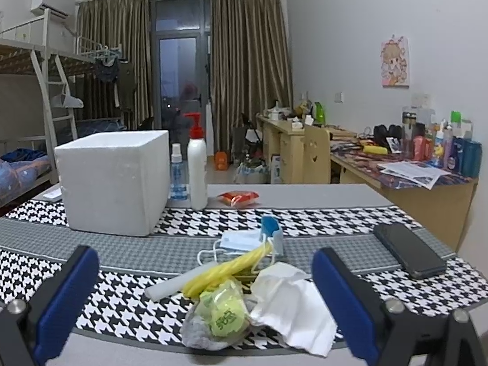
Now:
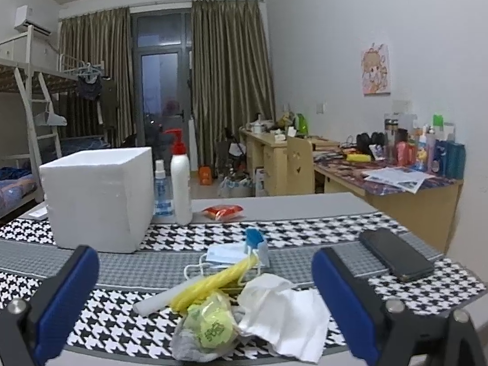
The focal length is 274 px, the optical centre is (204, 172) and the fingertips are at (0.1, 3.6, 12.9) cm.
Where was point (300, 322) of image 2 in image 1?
[312, 314]
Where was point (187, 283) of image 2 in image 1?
[200, 269]
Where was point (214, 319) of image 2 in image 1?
[226, 307]
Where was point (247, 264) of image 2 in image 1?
[261, 252]
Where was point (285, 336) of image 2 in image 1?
[296, 328]
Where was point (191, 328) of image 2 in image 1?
[202, 315]
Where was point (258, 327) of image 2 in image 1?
[270, 317]
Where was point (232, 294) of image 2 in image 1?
[245, 281]
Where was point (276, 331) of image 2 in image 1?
[287, 322]
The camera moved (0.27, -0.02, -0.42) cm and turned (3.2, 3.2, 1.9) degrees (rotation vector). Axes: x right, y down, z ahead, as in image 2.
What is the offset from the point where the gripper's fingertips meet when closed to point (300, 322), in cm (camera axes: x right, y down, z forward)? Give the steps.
In image 1: (312, 314)
Lens distortion: too large to triangulate
Depth by eye ≈ 26.3 cm
Right of the camera ≈ 10.9 cm
Down from the camera ≈ 17.0 cm
Offset = (right, down, depth) - fingertips = (10.9, 17.0, 26.3) - (0.1, 3.6, 12.9) = (10.8, 13.4, 13.4) cm
Is that point where the fingertips would close? no
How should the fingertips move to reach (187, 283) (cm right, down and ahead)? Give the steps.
In image 1: (200, 269)
Lens distortion: small
Corrected for the turn = (200, 269) rotated by (-3.2, -3.2, -1.9) degrees = (188, 287)
Shift in y = 287 - 283 = 4 px, too small to triangulate
Depth by eye ≈ 34.5 cm
Right of the camera ≈ -2.3 cm
Down from the camera ≈ 14.9 cm
Offset = (right, down, depth) - fingertips = (-2.3, 14.9, 34.5) - (0.1, 3.6, 12.9) = (-2.4, 11.3, 21.6) cm
Is that point where the fingertips would close? no
